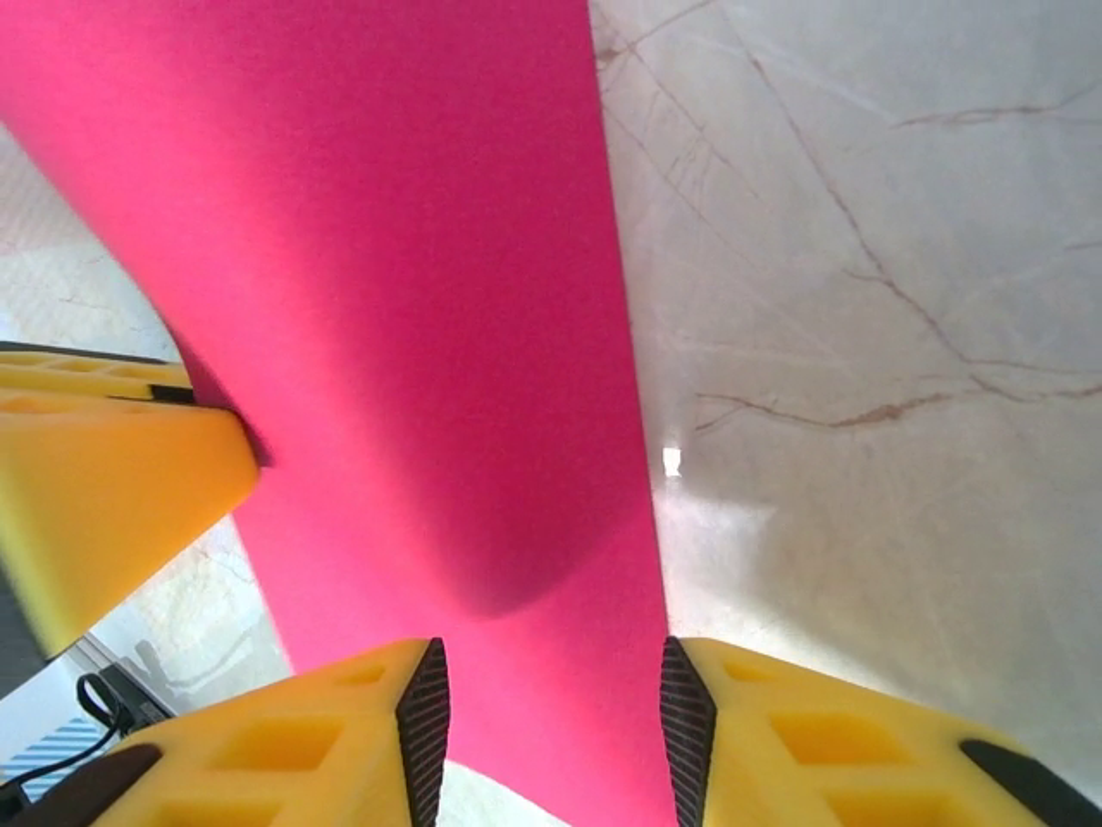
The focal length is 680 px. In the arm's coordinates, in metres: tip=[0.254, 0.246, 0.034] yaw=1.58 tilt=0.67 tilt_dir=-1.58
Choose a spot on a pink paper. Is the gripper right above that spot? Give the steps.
Pink paper: pixel (353, 197)
Spot straight below the gripper: (596, 628)
Error right in the image ≈ -0.024 m
Error up in the image ≈ 0.061 m
Image right, in the arm's axes = (cos(yaw), sin(yaw)) = (cos(1.58), sin(1.58)) = (-0.009, 1.000)
Image up, in the arm's axes = (-sin(yaw), cos(yaw)) = (-1.000, -0.009)
Move = error right · image right + error up · image up = -0.024 · (-0.009, 1.000) + 0.061 · (-1.000, -0.009) = (-0.061, -0.025) m
New position = tip + move = (0.254, 0.246) + (-0.061, -0.025) = (0.193, 0.221) m
Length of the move = √((-0.061)² + (-0.025)²) = 0.066 m
Lined up (within 0.02 m)? 0.066 ≥ 0.02, so no
